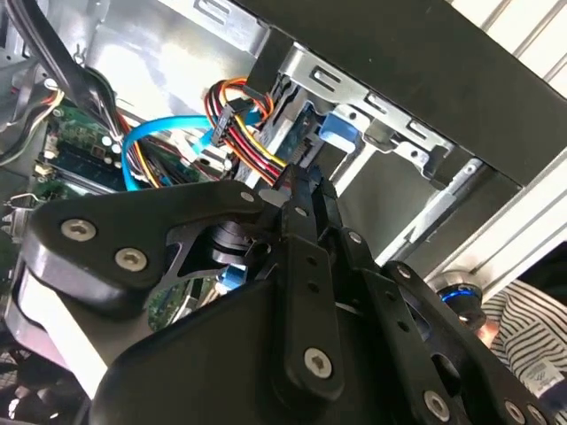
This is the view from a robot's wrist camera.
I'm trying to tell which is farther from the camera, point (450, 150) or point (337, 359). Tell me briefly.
It's point (450, 150).

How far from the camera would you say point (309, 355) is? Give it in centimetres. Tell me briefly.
Close to 6.4 centimetres.

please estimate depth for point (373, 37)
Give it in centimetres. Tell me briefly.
About 12.1 centimetres.

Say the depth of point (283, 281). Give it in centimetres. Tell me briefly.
I'd say 8.2 centimetres.

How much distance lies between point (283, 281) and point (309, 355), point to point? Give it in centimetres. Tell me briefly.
That's roughly 2.1 centimetres.

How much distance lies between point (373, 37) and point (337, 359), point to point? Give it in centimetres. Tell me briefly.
They're about 10.6 centimetres apart.

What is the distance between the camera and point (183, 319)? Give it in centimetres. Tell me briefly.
Depth: 6.9 centimetres.

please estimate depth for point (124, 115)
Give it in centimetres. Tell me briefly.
Looks like 31.2 centimetres.

